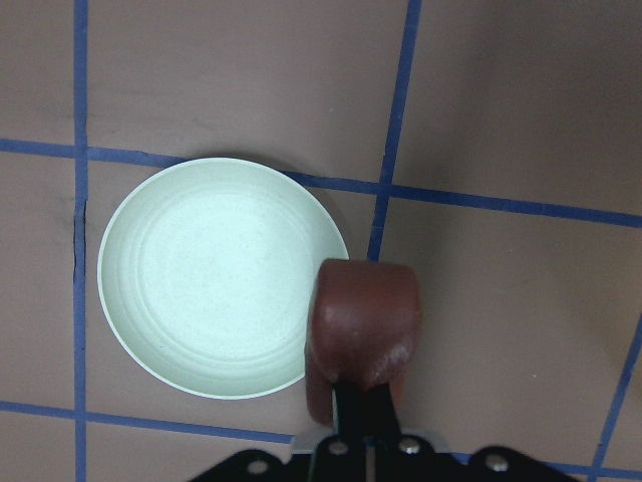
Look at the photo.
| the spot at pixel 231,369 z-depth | 40.4 cm |
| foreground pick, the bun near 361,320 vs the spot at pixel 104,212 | the bun near 361,320 |
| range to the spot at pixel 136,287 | 38.8 cm |
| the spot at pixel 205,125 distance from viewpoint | 36.2 cm |
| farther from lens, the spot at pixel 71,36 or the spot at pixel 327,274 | the spot at pixel 71,36 |
